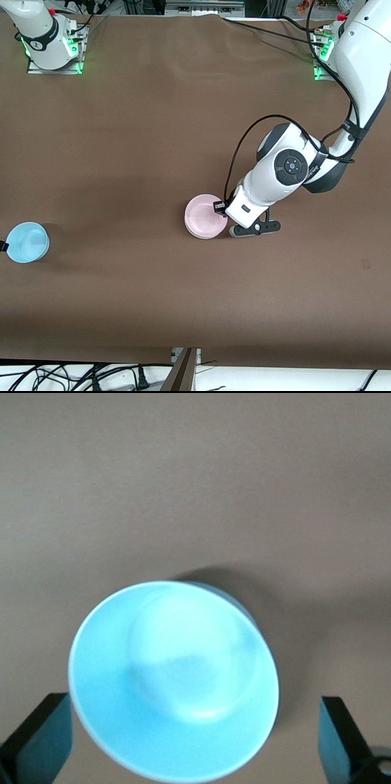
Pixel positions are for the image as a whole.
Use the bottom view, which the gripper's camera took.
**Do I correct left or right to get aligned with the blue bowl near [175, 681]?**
Left.

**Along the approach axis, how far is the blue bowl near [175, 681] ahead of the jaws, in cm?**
About 11.4 centimetres.

